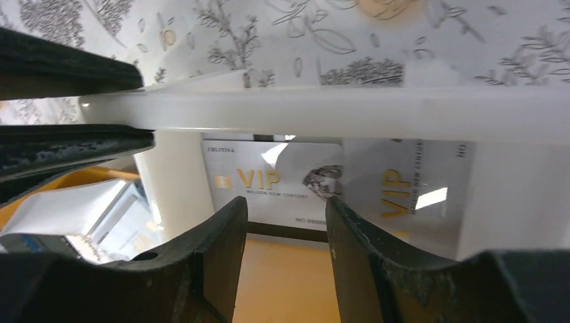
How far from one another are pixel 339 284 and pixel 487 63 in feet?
0.347

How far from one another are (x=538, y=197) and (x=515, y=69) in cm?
5.7

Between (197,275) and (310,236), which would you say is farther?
(310,236)

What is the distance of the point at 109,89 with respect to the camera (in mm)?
89

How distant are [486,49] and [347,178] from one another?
0.081 m

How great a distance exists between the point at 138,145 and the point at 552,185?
0.163 metres

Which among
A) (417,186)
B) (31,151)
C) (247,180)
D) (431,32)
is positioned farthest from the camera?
(247,180)

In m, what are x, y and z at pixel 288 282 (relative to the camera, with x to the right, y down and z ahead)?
(0.001, 0.070, 0.172)

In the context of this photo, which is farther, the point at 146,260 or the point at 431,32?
the point at 431,32

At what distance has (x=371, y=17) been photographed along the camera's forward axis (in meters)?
0.124

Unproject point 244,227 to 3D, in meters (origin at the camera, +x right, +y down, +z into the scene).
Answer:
(-0.020, 0.029, 0.135)

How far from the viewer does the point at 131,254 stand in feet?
0.785

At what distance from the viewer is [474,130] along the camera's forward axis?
0.066 meters

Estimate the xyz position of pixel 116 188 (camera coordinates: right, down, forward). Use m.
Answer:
(-0.123, 0.017, 0.208)

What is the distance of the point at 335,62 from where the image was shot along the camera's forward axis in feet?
0.449

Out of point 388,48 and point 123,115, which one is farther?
point 388,48

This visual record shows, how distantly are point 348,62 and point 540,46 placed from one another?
0.072 meters

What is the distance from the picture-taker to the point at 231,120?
0.080 m

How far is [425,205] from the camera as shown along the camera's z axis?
143 millimetres

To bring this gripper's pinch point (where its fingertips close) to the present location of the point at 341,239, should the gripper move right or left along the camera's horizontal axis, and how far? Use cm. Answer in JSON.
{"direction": "right", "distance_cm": 2.0}

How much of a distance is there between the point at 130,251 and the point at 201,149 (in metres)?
0.126

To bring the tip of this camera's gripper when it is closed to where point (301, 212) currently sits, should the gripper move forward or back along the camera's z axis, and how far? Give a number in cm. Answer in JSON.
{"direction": "forward", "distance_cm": 2.4}

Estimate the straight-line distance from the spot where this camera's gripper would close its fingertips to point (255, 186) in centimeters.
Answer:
3.5

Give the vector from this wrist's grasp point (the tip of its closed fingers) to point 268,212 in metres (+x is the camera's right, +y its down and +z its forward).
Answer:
(-0.011, 0.012, 0.033)

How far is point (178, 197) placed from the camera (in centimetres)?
16.4

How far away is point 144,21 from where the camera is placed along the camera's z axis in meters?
0.163

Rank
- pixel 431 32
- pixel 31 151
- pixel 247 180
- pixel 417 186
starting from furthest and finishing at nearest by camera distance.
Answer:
pixel 247 180, pixel 417 186, pixel 431 32, pixel 31 151
